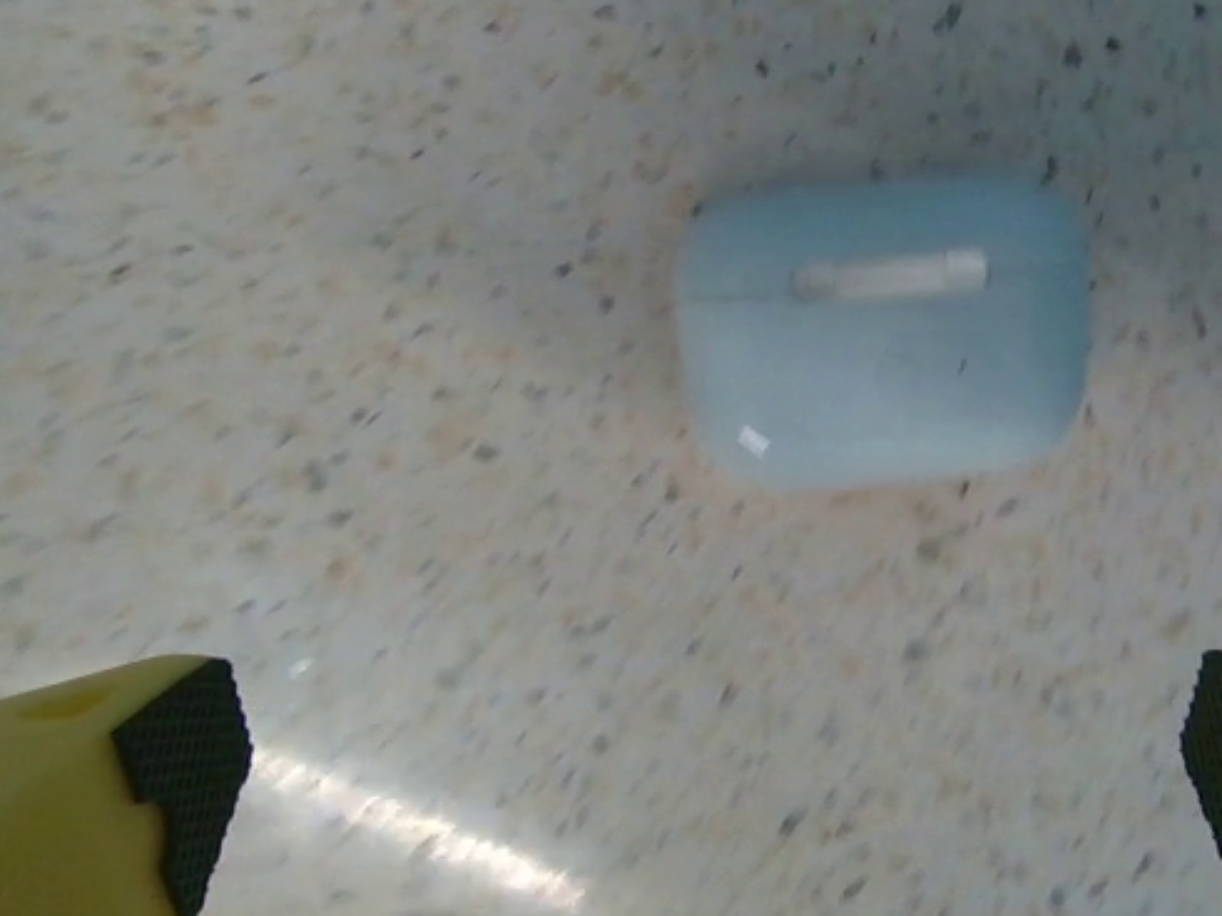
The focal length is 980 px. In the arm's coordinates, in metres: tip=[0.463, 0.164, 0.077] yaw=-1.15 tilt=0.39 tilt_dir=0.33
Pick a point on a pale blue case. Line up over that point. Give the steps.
Pale blue case: pixel (882, 332)
Where the gripper would land: (695, 525)
Error right in the picture ≈ 0.028 m
Error up in the picture ≈ 0.031 m
Picture right, in the arm's axes = (cos(yaw), sin(yaw)) = (cos(-1.15), sin(-1.15)) = (0.408, -0.913)
Picture up, in the arm's axes = (-sin(yaw), cos(yaw)) = (0.913, 0.408)
Move = error right · picture right + error up · picture up = 0.028 · (0.408, -0.913) + 0.031 · (0.913, 0.408) = (0.040, -0.013) m
Target = tip + move = (0.463, 0.164) + (0.040, -0.013) = (0.503, 0.151) m
Length of the move = √(0.040² + (-0.013)²) = 0.042 m
Lined up already (within 0.02 m)? 0.042 ≥ 0.02, so no
